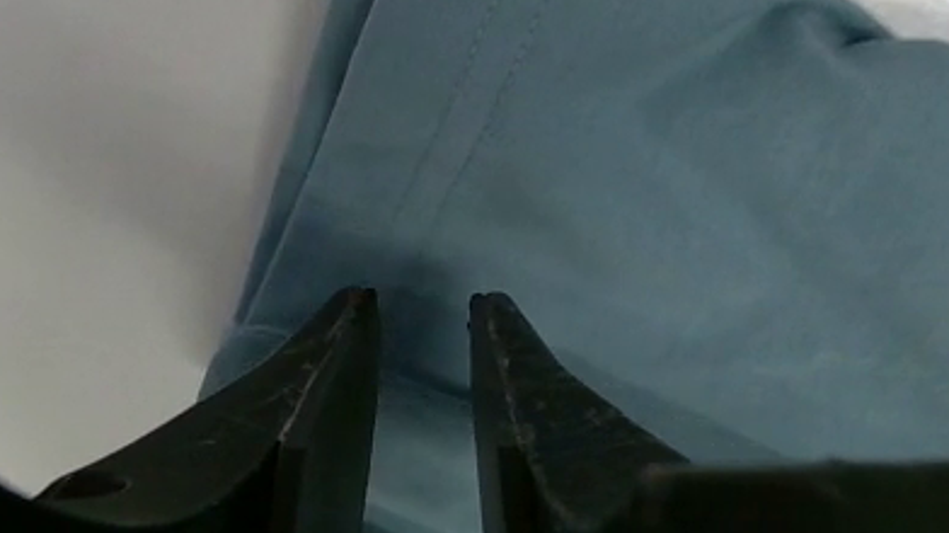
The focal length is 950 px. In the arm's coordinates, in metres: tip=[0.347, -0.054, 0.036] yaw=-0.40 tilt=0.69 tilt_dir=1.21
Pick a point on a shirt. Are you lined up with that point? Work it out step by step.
Shirt: pixel (763, 195)
Spot straight below the gripper: (424, 278)
Gap right in the image ≈ 0.057 m
Gap up in the image ≈ 0.016 m
Image right, in the arm's axes = (cos(yaw), sin(yaw)) = (cos(-0.40), sin(-0.40)) = (0.921, -0.389)
Image up, in the arm's axes = (-sin(yaw), cos(yaw)) = (0.389, 0.921)
Move = gap right * image right + gap up * image up = 0.057 * (0.921, -0.389) + 0.016 * (0.389, 0.921) = (0.059, -0.007) m
New position = tip + move = (0.347, -0.054) + (0.059, -0.007) = (0.406, -0.061) m
Length of the move = sqrt(0.059^2 + (-0.007)^2) = 0.059 m
Lined up (within 0.02 m)? 0.059 >= 0.02, so no
